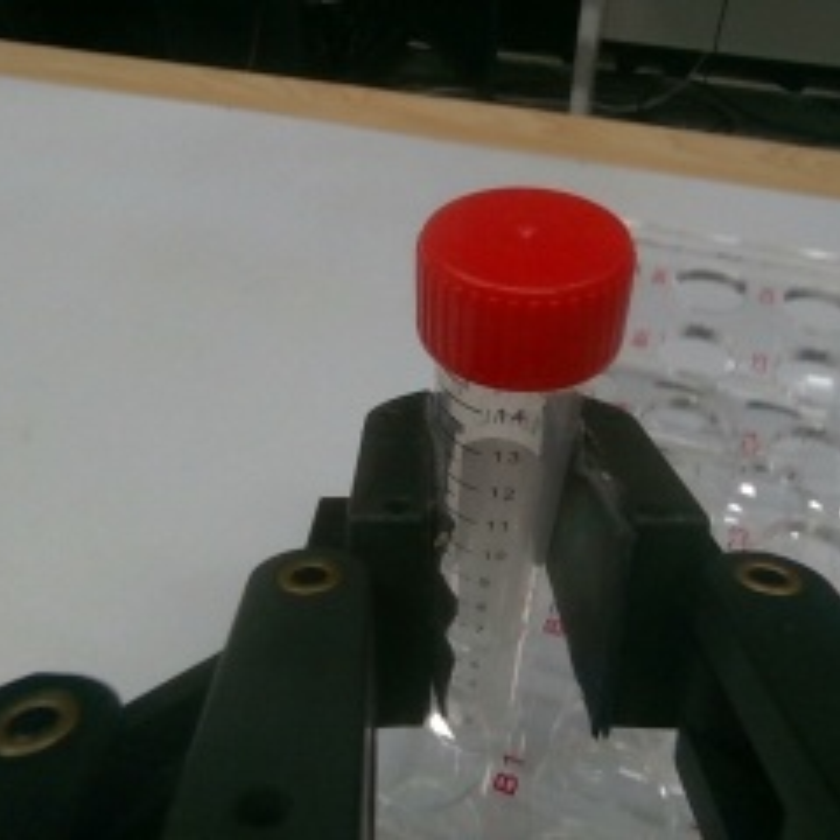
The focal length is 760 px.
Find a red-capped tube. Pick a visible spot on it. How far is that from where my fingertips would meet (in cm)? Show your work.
Where the fingertips would meet: pixel (478, 463), depth ≈ 11.2 cm
Red-capped tube: pixel (523, 292), depth ≈ 5.5 cm
Forward = object depth - fingertip depth = 5.5 - 11.2 = -5.7 cm
Right of the fingertips ≈ -0.1 cm
Down from the fingertips ≈ -1.6 cm
Total distance = √(forward² + right² + down²) = √((-5.7)² + (-0.1)² + (-1.6)²) = 5.9 cm
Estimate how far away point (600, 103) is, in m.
1.862
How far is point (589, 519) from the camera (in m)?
0.077
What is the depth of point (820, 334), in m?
0.163
